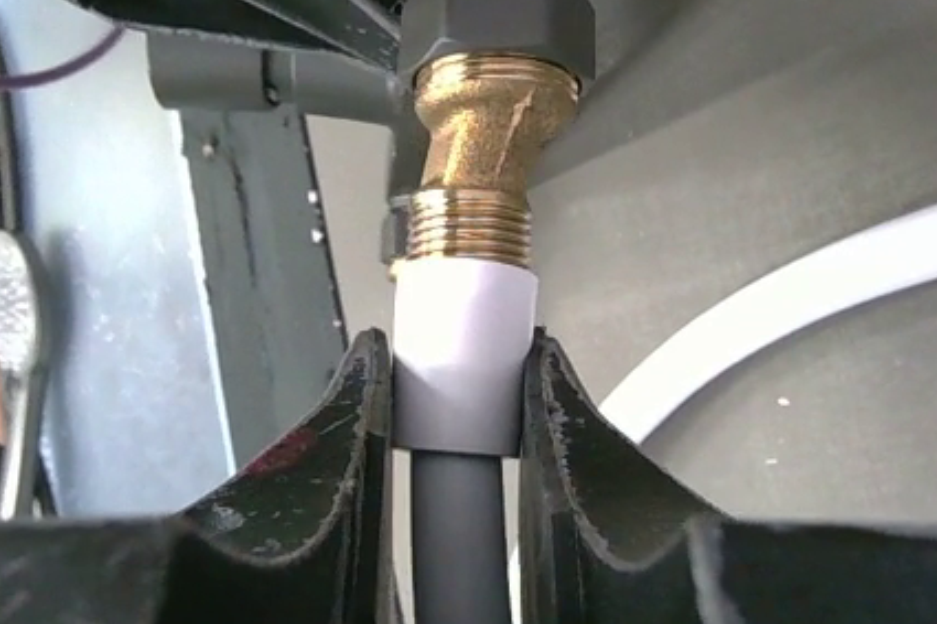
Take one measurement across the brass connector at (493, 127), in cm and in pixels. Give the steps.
Real size: about 3.0 cm
Edges: (486, 259), (498, 54)
Apparent size = sqrt((498 - 486)^2 + (259 - 54)^2) = 205 px
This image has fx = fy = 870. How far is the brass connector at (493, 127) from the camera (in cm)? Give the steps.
Distance = focal length * real size / apparent size = 870 * 3.0 / 205 = 12.7 cm
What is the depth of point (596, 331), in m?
0.255
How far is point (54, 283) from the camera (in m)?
0.675
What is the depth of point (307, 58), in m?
0.197
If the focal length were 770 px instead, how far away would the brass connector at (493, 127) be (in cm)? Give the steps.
Distance = focal length * real size / apparent size = 770 * 3.0 / 205 = 11.3 cm
